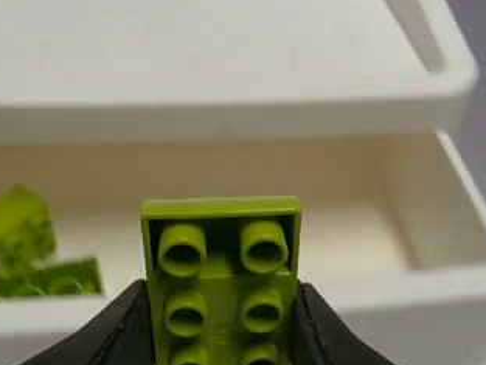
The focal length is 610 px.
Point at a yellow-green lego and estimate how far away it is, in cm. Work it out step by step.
Pixel: (221, 255)
Edges: (150, 294), (295, 290)
Size in pixels = √((295 − 150)² + (294 − 290)²) = 145 px
Physical size ≈ 3.1 cm
Depth = focal length × physical size ÷ size in pixels = 610 × 3.1 ÷ 145 = 13.0 cm
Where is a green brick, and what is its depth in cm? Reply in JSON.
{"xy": [69, 278], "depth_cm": 26.6}
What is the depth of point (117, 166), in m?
0.296
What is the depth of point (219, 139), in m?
0.268
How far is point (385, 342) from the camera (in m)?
0.234
